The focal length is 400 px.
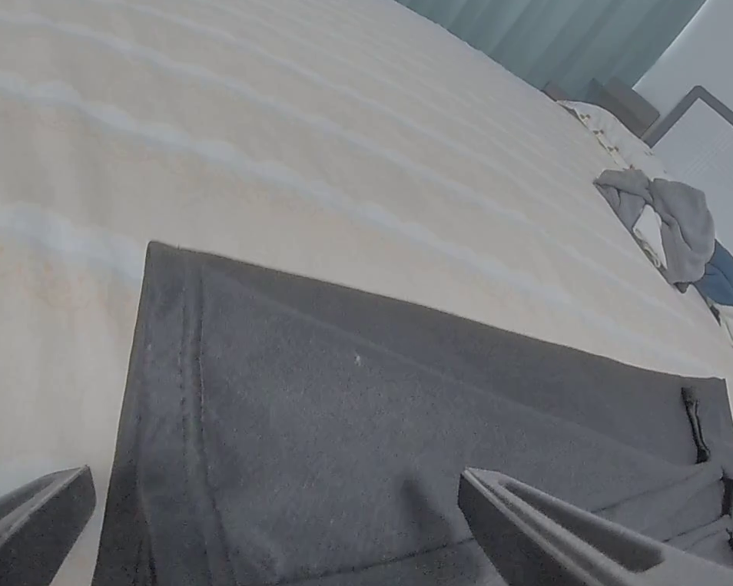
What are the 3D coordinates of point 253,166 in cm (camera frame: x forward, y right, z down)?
(17.8, -5.2, -6.0)

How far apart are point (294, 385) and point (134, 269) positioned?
63mm

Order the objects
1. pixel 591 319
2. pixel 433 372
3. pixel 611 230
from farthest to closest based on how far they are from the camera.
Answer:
pixel 611 230
pixel 591 319
pixel 433 372

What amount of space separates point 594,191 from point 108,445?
72.5cm

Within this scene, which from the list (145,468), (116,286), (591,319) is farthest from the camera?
(591,319)

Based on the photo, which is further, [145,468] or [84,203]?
[84,203]

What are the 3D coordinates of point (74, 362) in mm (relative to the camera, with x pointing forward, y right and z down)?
(87, -77, 19)

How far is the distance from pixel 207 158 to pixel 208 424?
0.399ft

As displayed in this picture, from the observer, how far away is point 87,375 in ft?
0.287

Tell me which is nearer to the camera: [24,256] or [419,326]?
[24,256]

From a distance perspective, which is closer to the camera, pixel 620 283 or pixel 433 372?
pixel 433 372

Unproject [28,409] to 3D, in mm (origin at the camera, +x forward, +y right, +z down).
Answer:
(73, -81, 30)

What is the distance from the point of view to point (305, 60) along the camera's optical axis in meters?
0.303

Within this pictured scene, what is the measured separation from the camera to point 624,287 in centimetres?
39.9

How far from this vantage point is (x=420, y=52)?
0.586 m

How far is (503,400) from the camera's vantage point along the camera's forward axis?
165 mm

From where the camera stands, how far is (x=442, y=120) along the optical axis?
0.383 meters

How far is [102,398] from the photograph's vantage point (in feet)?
0.285

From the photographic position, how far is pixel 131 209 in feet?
0.412

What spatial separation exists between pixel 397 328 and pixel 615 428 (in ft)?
0.504

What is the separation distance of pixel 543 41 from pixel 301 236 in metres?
1.794

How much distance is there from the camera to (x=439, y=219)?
24.6 cm

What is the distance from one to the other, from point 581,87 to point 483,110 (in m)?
1.551
